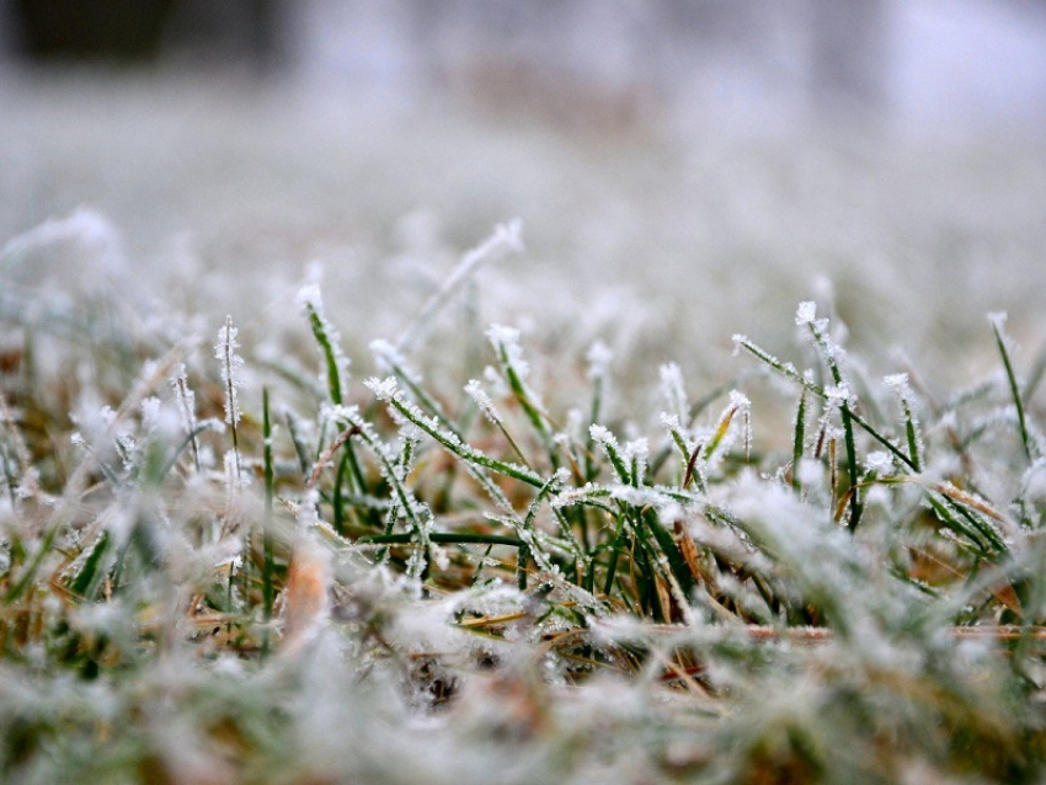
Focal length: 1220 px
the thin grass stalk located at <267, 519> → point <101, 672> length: 3.4 cm
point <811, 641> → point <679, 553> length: 2.5 cm
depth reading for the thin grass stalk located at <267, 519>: 17.8 cm
